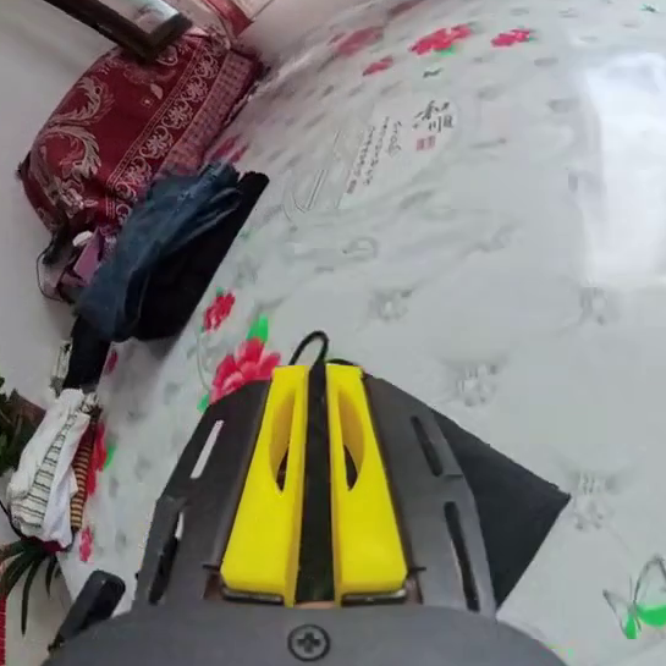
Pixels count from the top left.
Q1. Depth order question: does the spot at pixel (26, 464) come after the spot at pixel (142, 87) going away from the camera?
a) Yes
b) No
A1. b

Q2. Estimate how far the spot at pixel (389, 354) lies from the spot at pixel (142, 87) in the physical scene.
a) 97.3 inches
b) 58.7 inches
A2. b

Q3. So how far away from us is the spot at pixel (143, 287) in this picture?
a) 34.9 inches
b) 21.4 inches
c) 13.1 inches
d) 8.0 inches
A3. b

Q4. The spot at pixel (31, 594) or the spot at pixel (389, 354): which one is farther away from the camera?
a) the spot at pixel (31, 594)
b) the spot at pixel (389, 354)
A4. a

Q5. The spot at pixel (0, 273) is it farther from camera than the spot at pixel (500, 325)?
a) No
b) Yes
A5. b

